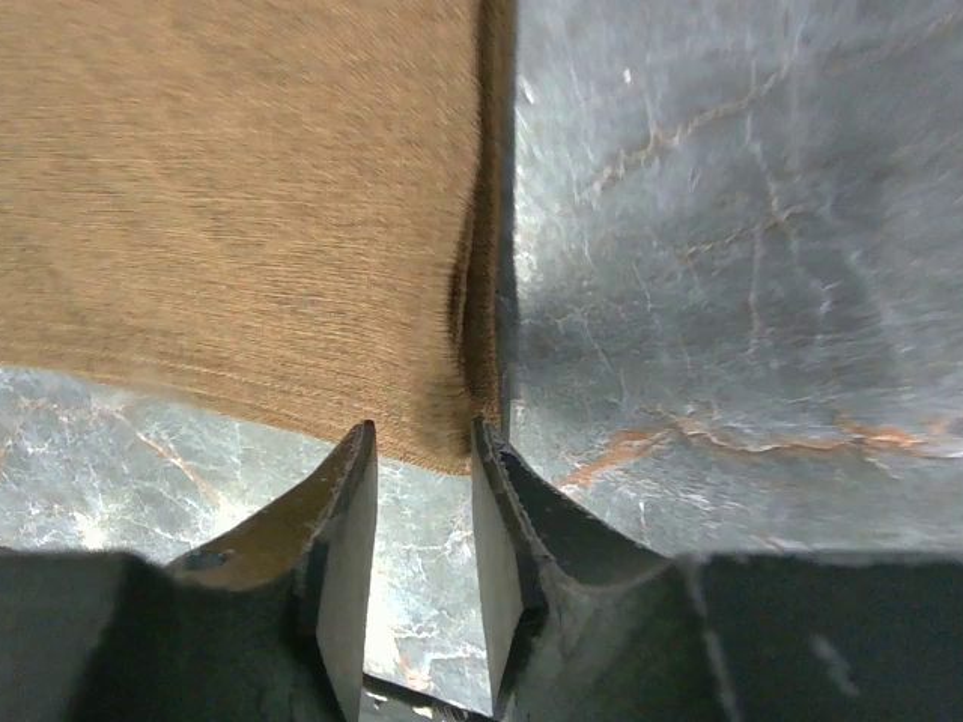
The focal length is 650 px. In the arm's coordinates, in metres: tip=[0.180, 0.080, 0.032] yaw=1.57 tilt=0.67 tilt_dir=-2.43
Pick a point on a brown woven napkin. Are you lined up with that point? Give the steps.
Brown woven napkin: at (175, 181)
Going straight down, the gripper lands at: (460, 402)
Gap right in the picture ~ -0.086 m
Gap up in the picture ~ 0.050 m
Picture right, in the arm's axes = (cos(yaw), sin(yaw)) = (cos(1.57), sin(1.57)) = (0.001, 1.000)
Picture up, in the arm's axes = (-sin(yaw), cos(yaw)) = (-1.000, 0.001)
Move = gap right * picture right + gap up * picture up = -0.086 * (0.001, 1.000) + 0.050 * (-1.000, 0.001) = (-0.050, -0.086) m
Target = tip + move = (0.180, 0.080) + (-0.050, -0.086) = (0.130, -0.006) m
Length of the move = sqrt((-0.050)**2 + (-0.086)**2) = 0.099 m
Lined up (within 0.02 m)? 0.099 >= 0.02, so no
